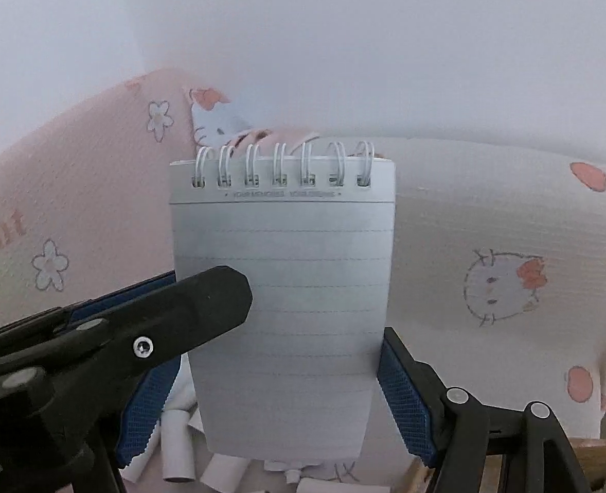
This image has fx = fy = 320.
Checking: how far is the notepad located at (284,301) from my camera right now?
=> 4.0 in.
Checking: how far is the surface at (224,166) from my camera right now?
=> 3.6 in.
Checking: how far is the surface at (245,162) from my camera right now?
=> 3.6 in.
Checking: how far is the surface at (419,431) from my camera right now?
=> 2.8 in.
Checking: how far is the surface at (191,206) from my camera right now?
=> 3.7 in.
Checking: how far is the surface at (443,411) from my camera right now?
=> 2.8 in.
